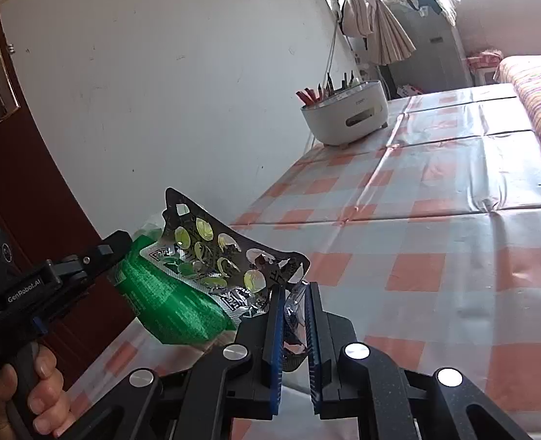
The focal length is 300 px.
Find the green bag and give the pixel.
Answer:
[174, 302]

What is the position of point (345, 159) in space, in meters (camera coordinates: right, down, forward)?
(0.160, -0.130, 0.620)

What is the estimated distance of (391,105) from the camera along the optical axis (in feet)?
2.781

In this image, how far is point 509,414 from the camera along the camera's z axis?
11.5cm

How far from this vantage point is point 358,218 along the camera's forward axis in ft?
1.345

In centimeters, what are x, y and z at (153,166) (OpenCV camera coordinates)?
(-28.4, -12.9, 68.0)

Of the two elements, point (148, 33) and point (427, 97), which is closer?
point (148, 33)

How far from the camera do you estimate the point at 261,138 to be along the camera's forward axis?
37.09 inches

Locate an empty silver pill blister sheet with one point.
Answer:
(227, 251)

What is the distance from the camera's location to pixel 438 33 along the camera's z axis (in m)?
1.410

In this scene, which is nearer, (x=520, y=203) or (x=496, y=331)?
(x=496, y=331)

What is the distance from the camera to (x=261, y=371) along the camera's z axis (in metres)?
0.078

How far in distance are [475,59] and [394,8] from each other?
2.398 feet

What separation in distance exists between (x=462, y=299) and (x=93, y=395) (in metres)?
0.467

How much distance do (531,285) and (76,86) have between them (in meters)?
0.834

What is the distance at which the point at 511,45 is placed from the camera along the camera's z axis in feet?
4.789

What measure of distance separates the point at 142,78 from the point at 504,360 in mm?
837

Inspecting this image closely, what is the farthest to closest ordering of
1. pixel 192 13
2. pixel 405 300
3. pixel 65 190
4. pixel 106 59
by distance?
pixel 192 13 > pixel 106 59 > pixel 65 190 > pixel 405 300

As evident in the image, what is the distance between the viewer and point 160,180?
69.4cm
